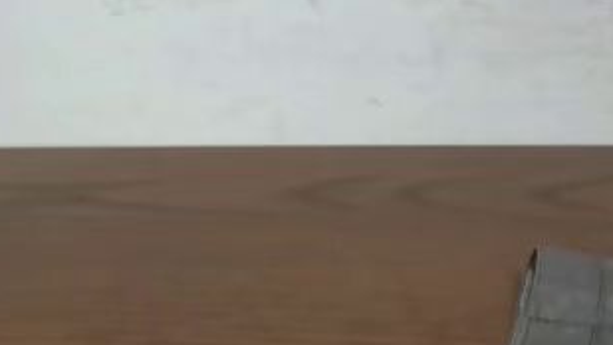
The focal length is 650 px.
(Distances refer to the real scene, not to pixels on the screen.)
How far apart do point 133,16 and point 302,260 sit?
0.270 m

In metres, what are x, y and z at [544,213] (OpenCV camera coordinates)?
(0.182, 0.031, 0.485)

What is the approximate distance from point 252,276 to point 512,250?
0.180 m

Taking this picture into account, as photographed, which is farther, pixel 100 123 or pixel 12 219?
pixel 100 123

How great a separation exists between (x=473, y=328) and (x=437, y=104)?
26.6 centimetres

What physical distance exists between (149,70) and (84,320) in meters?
0.265

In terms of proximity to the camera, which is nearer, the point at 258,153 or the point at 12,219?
the point at 12,219

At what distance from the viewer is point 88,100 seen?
599 mm

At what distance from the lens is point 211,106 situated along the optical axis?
59.5 cm

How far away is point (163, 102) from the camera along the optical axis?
1.954ft

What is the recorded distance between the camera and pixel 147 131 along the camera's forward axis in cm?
60.9

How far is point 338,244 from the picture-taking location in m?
0.452

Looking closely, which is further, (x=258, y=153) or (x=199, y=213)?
(x=258, y=153)

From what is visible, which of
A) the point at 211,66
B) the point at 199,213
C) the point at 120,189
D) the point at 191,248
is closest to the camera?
the point at 191,248

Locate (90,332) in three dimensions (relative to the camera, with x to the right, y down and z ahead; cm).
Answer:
(-12.7, 9.4, 37.5)

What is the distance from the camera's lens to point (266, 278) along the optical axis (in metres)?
0.419

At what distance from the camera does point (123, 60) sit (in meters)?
0.582

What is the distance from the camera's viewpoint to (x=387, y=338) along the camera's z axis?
36.1cm

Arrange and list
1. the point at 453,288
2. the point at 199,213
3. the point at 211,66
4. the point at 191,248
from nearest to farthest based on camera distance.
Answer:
the point at 453,288 → the point at 191,248 → the point at 199,213 → the point at 211,66

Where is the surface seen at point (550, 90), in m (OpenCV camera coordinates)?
(0.217, -0.072, 0.574)

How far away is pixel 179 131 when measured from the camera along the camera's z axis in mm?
607

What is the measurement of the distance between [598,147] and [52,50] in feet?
1.631

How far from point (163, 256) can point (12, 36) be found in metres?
0.267
